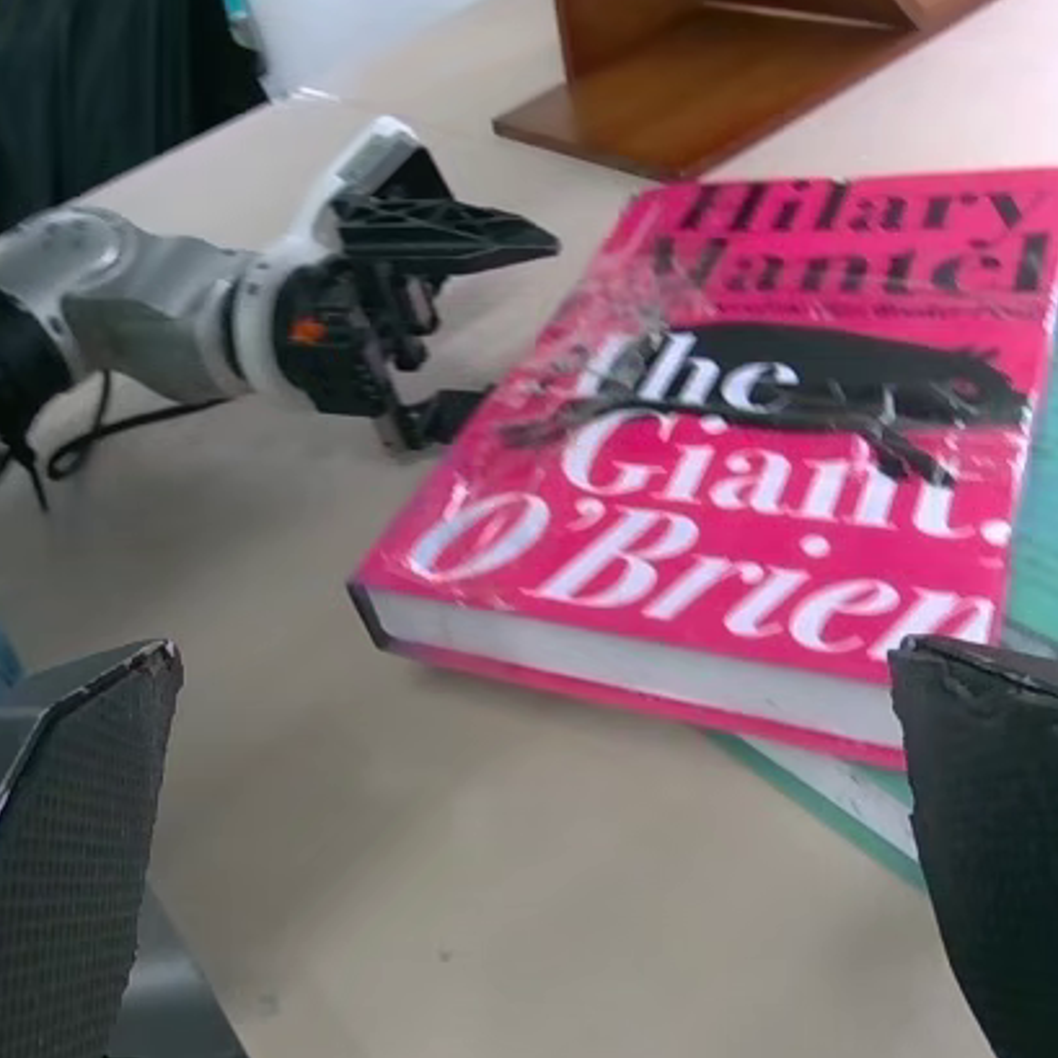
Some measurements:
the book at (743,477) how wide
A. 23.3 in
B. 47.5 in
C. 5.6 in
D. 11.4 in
C
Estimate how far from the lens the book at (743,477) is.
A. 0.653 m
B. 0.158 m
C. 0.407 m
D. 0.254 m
D
